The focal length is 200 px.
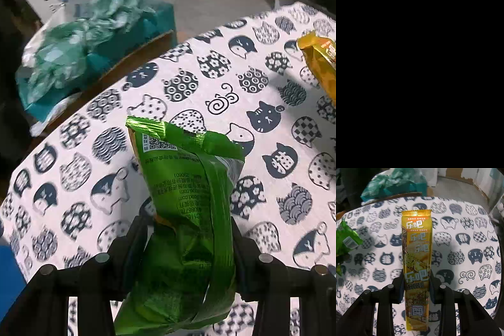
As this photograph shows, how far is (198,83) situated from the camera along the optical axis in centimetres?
20.3

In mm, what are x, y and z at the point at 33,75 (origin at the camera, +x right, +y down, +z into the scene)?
(-295, -198, 311)

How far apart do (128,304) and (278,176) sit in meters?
0.167

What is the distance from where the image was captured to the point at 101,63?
303 mm

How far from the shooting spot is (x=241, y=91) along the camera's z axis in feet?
0.649

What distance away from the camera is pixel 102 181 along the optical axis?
0.642 feet

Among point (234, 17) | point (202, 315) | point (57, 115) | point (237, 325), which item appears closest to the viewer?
point (202, 315)

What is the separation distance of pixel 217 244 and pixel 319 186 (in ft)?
0.496

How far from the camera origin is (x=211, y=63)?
203 mm

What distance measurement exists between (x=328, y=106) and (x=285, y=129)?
7.9 centimetres

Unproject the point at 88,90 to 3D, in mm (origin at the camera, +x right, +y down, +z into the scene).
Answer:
(-151, -144, 324)

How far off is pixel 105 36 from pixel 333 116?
0.347 metres

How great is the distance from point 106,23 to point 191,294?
34.3 centimetres

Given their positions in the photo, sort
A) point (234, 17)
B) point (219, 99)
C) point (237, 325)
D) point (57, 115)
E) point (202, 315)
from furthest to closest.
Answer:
point (234, 17)
point (57, 115)
point (219, 99)
point (237, 325)
point (202, 315)

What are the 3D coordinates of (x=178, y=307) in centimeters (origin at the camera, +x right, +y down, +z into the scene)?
(0.4, 6.3, 7.1)

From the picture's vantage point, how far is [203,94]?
202mm

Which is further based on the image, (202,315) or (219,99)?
(219,99)

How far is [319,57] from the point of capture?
10.0 cm

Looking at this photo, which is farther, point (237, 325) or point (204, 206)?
point (237, 325)

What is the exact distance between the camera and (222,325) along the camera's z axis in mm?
132

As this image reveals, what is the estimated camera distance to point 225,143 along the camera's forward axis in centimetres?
11.7

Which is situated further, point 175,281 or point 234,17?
point 234,17

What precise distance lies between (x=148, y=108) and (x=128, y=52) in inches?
8.04
